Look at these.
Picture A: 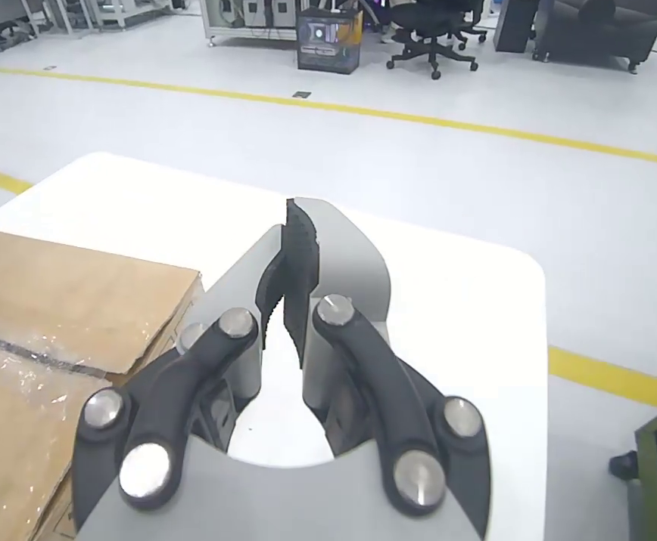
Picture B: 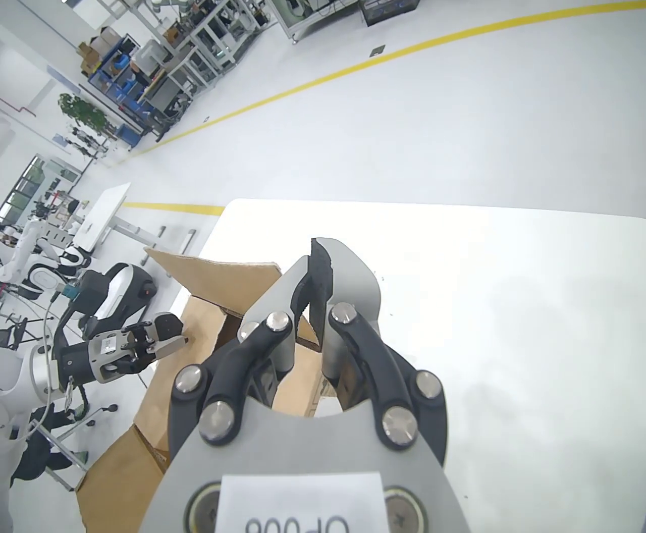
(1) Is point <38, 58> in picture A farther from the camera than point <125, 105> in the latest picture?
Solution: No
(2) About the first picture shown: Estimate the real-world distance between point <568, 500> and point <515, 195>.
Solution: ~1.24 metres
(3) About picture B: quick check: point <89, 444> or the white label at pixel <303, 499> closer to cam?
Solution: The white label at pixel <303, 499>
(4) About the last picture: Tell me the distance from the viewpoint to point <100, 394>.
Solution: ~2.02 metres
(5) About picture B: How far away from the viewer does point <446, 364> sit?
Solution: ~0.32 metres
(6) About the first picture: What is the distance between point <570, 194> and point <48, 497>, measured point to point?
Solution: ~2.07 metres
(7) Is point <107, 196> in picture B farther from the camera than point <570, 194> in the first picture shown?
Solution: Yes
